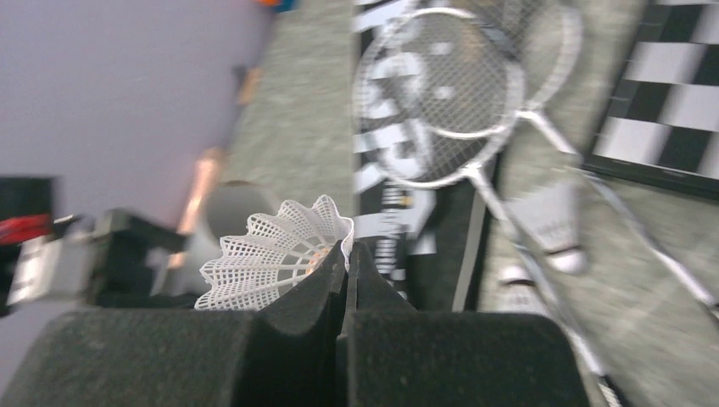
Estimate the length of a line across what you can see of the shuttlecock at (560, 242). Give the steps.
Real span: about 8.1 cm
Opposite edges: (539, 191), (573, 273)
Span in the image = sqrt((573 - 539)^2 + (273 - 191)^2) = 89 px
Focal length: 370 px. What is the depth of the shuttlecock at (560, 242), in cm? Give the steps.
Distance from the camera = focal length * real span / span in the image = 370 * 8.1 / 89 = 33.7 cm
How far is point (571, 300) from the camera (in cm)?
32.4
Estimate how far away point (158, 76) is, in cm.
62.6
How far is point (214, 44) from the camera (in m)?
0.683
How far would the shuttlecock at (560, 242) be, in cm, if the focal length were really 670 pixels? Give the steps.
Distance from the camera = focal length * real span / span in the image = 670 * 8.1 / 89 = 61.0 cm
